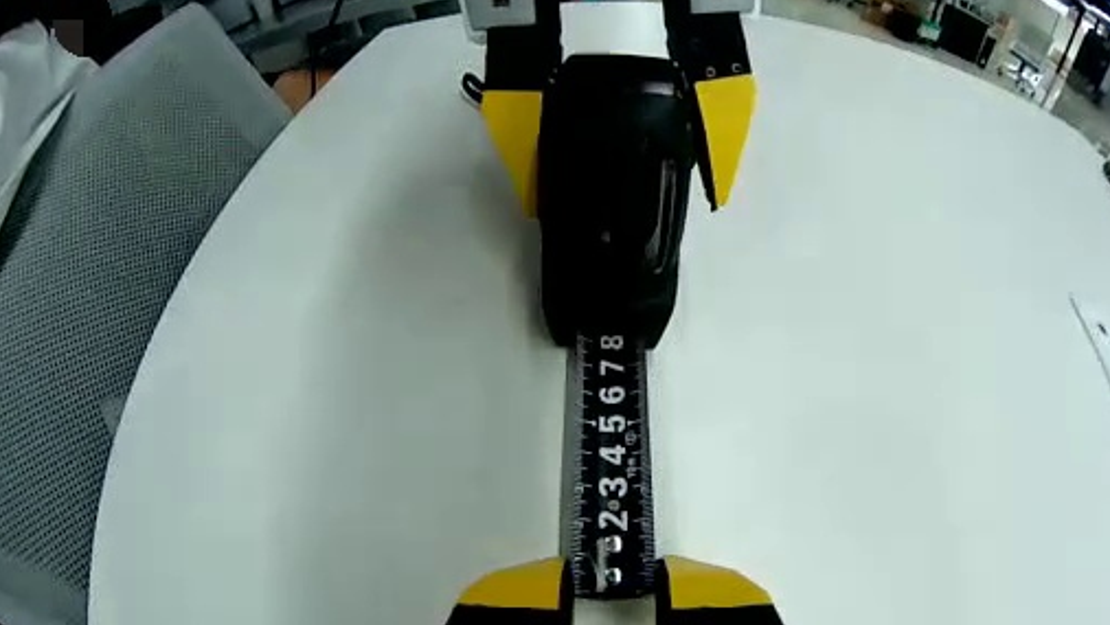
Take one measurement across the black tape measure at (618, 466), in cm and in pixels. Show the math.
Physical size ≈ 2.2 cm
Endpoints: (573, 466), (650, 466)
Size in pixels = 650 - 573 = 77 px
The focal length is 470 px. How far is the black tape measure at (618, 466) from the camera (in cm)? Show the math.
Distance from the camera = focal length × physical size / size in pixels = 470 × 2.2 / 77 = 13.4 cm
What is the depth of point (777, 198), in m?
0.22
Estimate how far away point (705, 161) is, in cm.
14.6
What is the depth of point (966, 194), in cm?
24.9
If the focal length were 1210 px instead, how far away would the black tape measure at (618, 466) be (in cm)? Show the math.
Distance from the camera = focal length × physical size / size in pixels = 1210 × 2.2 / 77 = 34.6 cm
